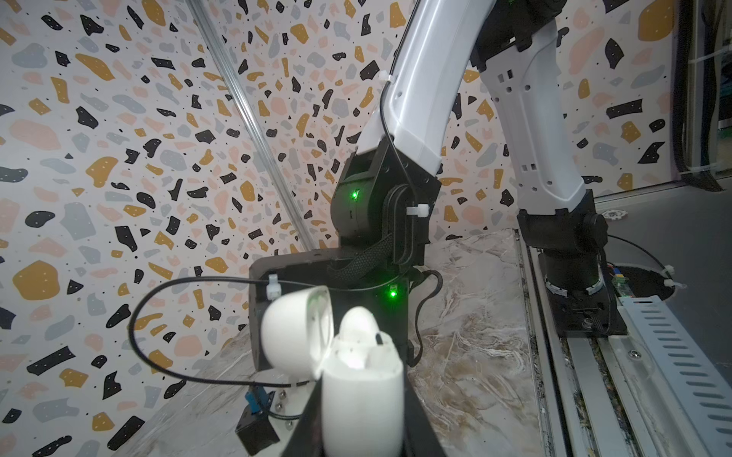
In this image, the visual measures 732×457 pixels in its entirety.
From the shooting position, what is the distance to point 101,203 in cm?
55.1

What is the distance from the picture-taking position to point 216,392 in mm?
537

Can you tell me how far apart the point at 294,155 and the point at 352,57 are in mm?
351

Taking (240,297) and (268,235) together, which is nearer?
(240,297)

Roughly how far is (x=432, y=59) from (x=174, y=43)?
0.874 meters

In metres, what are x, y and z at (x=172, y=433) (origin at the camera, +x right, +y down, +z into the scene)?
(-0.352, 0.335, 0.478)

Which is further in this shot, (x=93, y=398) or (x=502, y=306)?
(x=93, y=398)

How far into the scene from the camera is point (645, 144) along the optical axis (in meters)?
0.529

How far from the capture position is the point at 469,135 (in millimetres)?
672

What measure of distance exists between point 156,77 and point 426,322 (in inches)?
34.42

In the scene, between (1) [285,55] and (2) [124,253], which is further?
(1) [285,55]

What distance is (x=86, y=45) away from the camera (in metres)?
0.565

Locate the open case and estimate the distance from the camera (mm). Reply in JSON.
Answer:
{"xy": [360, 396], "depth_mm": 56}

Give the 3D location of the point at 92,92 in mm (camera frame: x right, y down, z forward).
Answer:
(-587, -306, 563)

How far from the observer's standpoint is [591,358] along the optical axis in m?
0.308

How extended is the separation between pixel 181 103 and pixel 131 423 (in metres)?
0.742

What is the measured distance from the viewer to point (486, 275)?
0.522 meters

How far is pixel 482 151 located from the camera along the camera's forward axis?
67.6 centimetres
